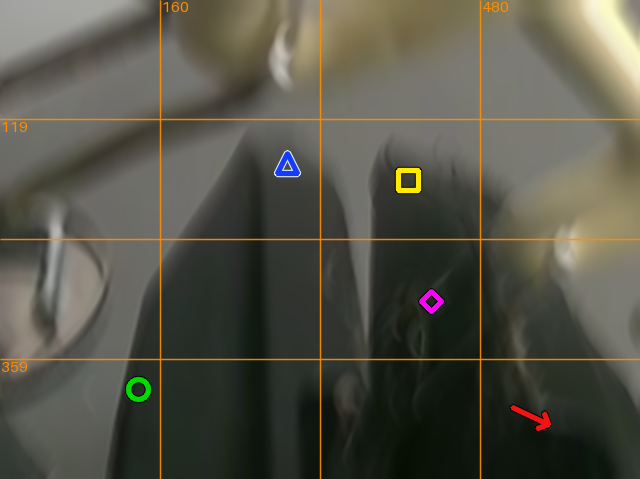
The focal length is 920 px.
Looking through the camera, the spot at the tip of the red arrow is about 6.9 cm away.
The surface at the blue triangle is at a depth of 8.5 cm.
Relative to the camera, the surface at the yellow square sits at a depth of 9.2 cm.
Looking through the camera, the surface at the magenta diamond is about 8.0 cm away.
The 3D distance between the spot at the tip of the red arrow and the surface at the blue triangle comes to 3.2 cm.
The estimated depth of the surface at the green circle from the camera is 7.3 cm.
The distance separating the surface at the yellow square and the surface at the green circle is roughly 3.5 cm.
